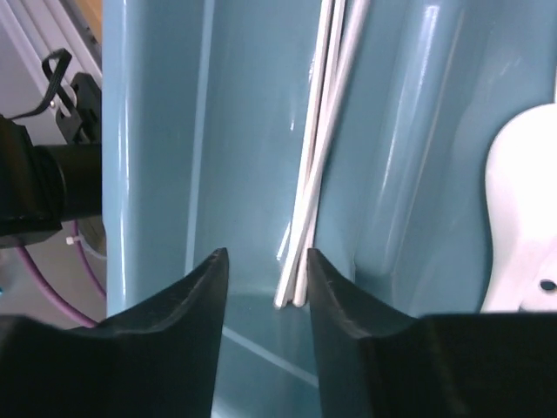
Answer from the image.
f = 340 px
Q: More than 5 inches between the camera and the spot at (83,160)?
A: yes
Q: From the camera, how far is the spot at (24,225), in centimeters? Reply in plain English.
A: The z-distance from the camera to the spot at (24,225) is 21 centimeters.
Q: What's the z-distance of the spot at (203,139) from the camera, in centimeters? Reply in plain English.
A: The spot at (203,139) is at a depth of 19 centimeters.
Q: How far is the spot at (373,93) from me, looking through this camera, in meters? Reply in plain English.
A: From where the picture was taken, the spot at (373,93) is about 0.17 meters away.
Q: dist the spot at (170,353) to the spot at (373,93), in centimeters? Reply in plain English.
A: The spot at (373,93) lies at a distance from the spot at (170,353) of about 15 centimeters.
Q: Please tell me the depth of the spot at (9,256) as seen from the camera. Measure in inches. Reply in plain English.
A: The spot at (9,256) is at a depth of 18 inches.
